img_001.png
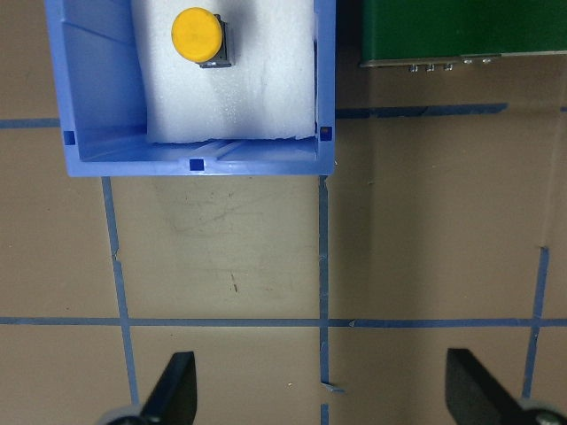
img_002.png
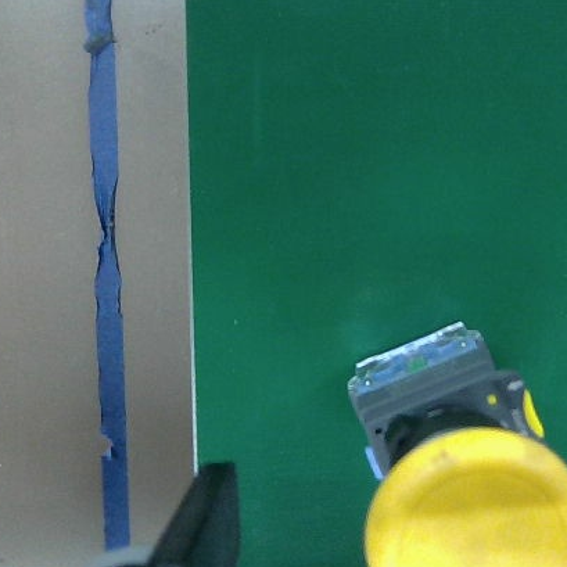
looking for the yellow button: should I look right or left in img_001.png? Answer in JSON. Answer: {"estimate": "left"}
